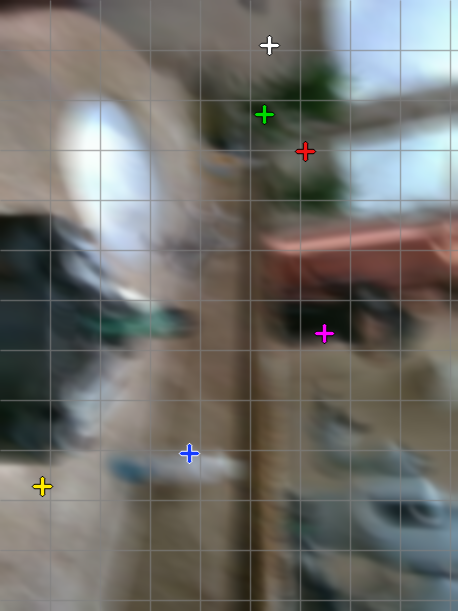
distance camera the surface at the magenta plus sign Estimated at 186 centimetres.
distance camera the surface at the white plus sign Estimated at 143 centimetres.
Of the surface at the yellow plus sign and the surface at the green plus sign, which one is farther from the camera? The surface at the green plus sign is further.
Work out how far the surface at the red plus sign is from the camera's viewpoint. Depth: 161 centimetres.
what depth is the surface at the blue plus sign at Estimated at 47 centimetres.
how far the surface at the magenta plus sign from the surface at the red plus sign Around 101 centimetres, point to point.
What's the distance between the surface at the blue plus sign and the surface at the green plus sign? approx 129 centimetres
